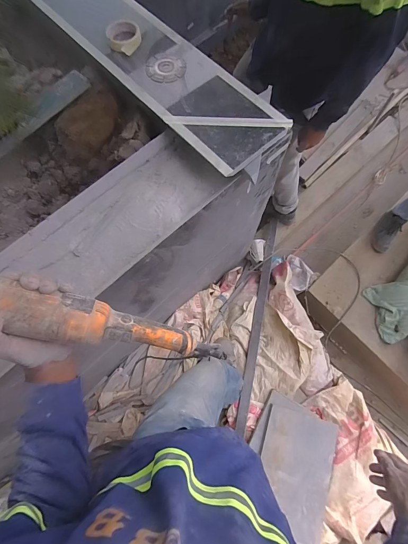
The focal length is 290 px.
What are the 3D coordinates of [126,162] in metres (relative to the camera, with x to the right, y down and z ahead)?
(-0.195, -0.275, 0.738)

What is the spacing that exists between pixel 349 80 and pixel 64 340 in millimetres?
904

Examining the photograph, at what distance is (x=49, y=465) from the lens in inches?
14.23

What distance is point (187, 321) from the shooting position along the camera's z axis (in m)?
1.321

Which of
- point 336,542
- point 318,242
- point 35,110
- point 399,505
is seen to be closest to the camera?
point 399,505

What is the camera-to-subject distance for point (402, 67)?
1.795 meters

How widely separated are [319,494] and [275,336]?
2.196 ft

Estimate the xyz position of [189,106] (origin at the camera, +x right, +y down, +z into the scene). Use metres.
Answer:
(-0.034, -0.404, 0.718)

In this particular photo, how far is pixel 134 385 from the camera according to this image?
1.270 metres

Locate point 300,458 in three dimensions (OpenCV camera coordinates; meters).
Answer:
(0.420, 0.808, 1.273)

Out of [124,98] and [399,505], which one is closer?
[399,505]

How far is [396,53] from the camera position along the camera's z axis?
1751 mm

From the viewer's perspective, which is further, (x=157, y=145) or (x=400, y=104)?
(x=400, y=104)

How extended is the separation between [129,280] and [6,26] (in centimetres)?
100.4

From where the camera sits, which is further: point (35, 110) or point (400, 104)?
point (400, 104)

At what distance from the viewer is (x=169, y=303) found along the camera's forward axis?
1.165m

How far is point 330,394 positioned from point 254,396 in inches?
14.45

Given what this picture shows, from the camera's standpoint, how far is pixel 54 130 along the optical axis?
0.799 meters

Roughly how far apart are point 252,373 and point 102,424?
681 mm

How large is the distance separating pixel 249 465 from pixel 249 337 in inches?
36.10

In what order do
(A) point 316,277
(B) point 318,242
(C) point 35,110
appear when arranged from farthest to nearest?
(B) point 318,242, (A) point 316,277, (C) point 35,110

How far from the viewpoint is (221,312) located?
58.37 inches

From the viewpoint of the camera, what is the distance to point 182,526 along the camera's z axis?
25.5 centimetres
